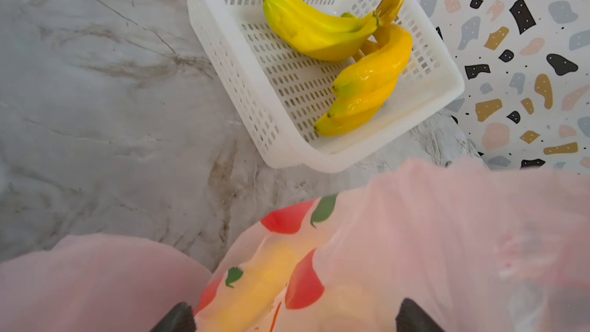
left shift needed to align gripper with the yellow banana at pixel (376, 70)? Yes or no? no
Along the approach vector, what's the offset from the TCP to the yellow banana at pixel (376, 70) in cm? about 23.7 centimeters
Operator here: in the gripper camera, should I jog up or down to aim at the yellow banana at pixel (376, 70)? up
